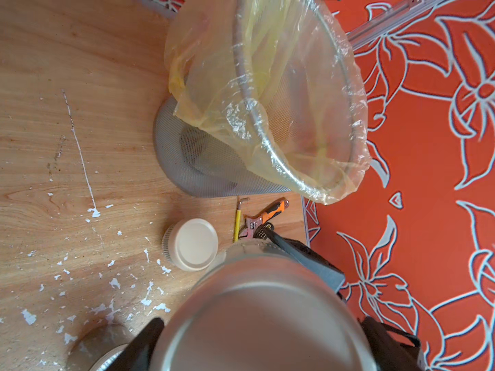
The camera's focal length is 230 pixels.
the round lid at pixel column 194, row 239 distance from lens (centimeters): 38.0
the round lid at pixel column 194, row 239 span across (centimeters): 8.3
